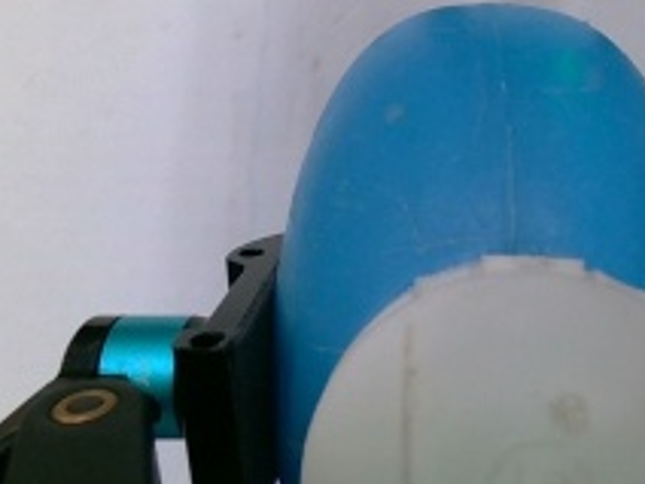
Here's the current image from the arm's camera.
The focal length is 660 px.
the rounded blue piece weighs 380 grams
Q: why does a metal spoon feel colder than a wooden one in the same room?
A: metal conducts heat away from your hand faster than wood does.
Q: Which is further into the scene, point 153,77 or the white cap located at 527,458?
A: Point 153,77
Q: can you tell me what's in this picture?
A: a close-up of a rounded blue object with a whitish rounded piece in front of it, next to a black jointed part with a shiny teal ring, against a pale background.
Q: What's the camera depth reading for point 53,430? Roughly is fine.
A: Roughly 7 centimeters
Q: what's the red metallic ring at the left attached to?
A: it's actually teal, and it's joined to black parts
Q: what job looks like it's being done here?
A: not clear, no obvious task in view
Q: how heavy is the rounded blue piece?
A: it weighs 380 grams.
